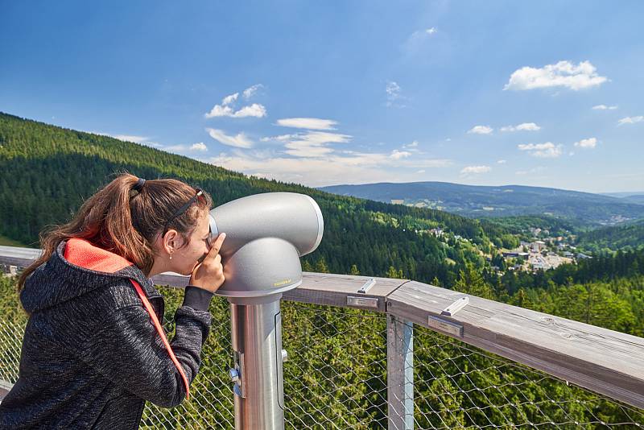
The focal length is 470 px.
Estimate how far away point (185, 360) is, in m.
0.927
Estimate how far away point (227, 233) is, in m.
0.987
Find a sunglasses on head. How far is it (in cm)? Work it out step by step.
Pixel: (184, 210)
Edges: (162, 235), (202, 191)
Size in the image = sqrt((202 - 162)^2 + (235 - 191)^2) = 59 px
Actual size: about 12.5 cm
Distance from the camera = focal length * actual size / size in the image = 470 * 12.5 / 59 = 99.6 cm
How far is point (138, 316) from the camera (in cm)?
86.9
